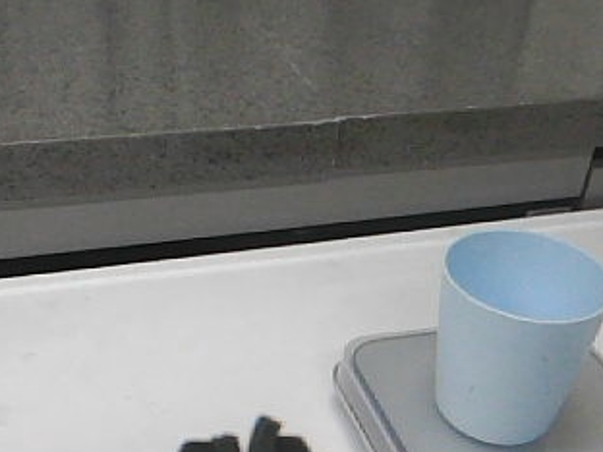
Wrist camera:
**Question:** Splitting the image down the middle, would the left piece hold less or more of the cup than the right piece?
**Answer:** less

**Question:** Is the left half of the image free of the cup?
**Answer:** yes

